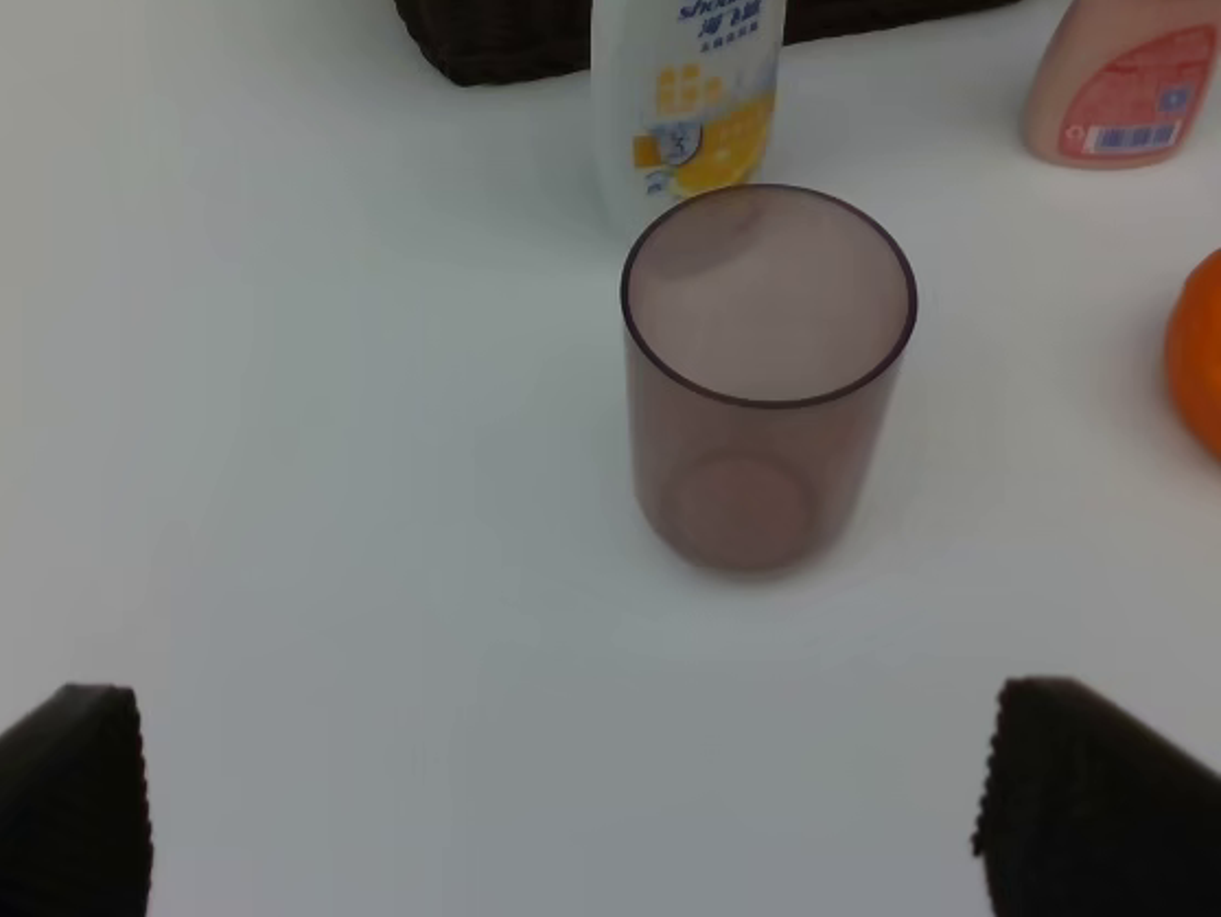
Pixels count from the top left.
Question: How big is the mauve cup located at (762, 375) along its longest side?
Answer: 110 mm

